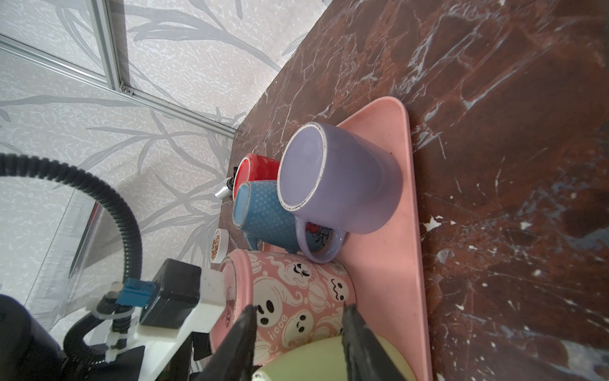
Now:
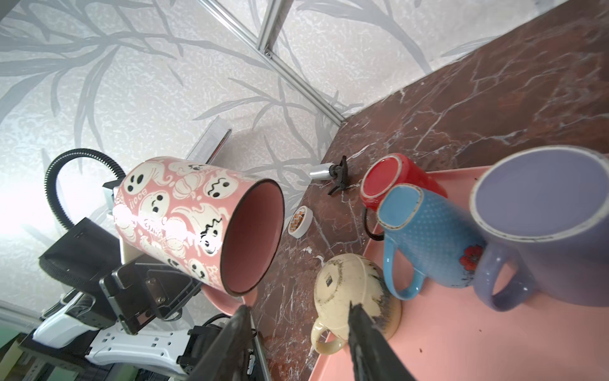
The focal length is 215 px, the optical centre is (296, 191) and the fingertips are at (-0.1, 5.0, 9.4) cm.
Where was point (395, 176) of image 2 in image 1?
[248, 175]
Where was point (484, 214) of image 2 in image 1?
[284, 191]
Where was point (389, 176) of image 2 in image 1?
[245, 176]
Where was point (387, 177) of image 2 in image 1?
[244, 178]
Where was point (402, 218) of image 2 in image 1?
[243, 214]
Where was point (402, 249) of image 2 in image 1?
[261, 239]
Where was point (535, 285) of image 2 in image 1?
[342, 231]
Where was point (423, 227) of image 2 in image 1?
[259, 216]
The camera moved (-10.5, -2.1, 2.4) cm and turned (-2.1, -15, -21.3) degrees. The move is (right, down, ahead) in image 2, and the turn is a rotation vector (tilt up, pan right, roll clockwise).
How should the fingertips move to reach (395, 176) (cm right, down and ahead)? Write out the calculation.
Match in image 1: (248, 175)
Lens distortion: small
Corrected for the turn = (248, 175) rotated by (2.1, 15, 21.3) degrees = (314, 162)
Disparity in x = 314 - 395 = -81 px
Pixels from centre = 314 - 296 = 18 px
Depth = (focal length * move right - pixels from centre * move ahead) / disparity = (215 * (-10.5) - 18 * 2.4) / (-81) = (-2257.5 - 43.2) / (-81) = -2300.7 / (-81) = 28.4 cm
Right of the camera = (x - centre x) * depth / focal length = (395 - 296) * 28.4 / 215 = 13.1 cm
Down from the camera = (y - centre y) * depth / focal length = (176 - 191) * 28.4 / 215 = -2.0 cm
Offset = (right, down, depth) - fingertips = (13.1, -2.0, 28.4) - (-0.1, 5.0, 9.4) = (13.2, -7.0, 19.0) cm
Would the fingertips close on that exact spot? no
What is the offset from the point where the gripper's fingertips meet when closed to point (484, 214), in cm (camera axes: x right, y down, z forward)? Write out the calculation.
Match in image 1: (284, 191)
Lens distortion: small
Corrected for the turn = (284, 191) rotated by (2.1, 15, 21.3) degrees = (342, 189)
Disparity in x = 342 - 484 = -142 px
Pixels from centre = 342 - 296 = 46 px
Depth = (focal length * move right - pixels from centre * move ahead) / disparity = (215 * (-10.5) - 46 * 2.4) / (-142) = (-2257.5 - 110.4) / (-142) = -2367.9 / (-142) = 16.7 cm
Right of the camera: about 14.7 cm
Down from the camera: about 1.6 cm
Offset = (right, down, depth) - fingertips = (14.7, 1.6, 16.7) - (-0.1, 5.0, 9.4) = (14.8, -3.4, 7.3) cm
Would the fingertips close on that exact spot? no
